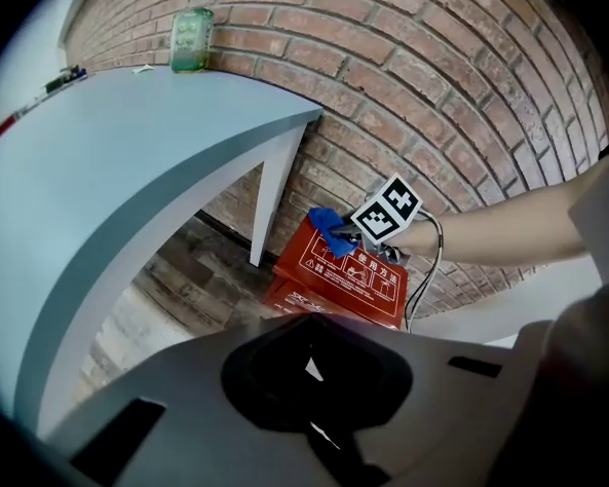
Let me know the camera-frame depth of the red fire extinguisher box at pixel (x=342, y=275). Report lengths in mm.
350 millimetres.
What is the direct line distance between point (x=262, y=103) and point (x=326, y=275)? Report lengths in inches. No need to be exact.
13 inches.
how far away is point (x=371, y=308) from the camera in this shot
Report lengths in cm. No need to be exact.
34 centimetres.
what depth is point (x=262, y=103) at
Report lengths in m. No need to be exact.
0.17 metres.
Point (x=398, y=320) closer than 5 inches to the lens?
Nope.
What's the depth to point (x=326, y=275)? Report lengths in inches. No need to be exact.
13 inches.
